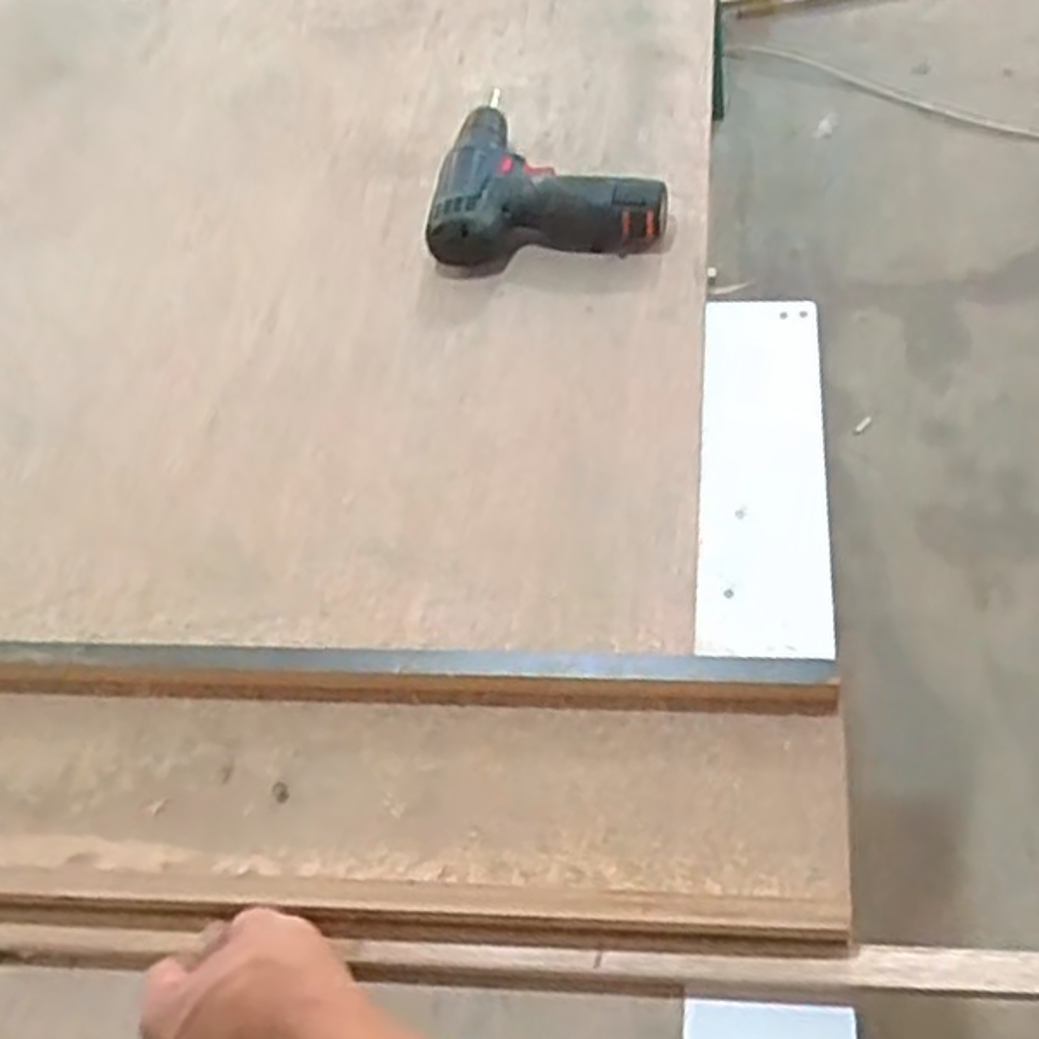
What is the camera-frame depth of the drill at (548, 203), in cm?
90.8
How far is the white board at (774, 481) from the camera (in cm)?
75.4
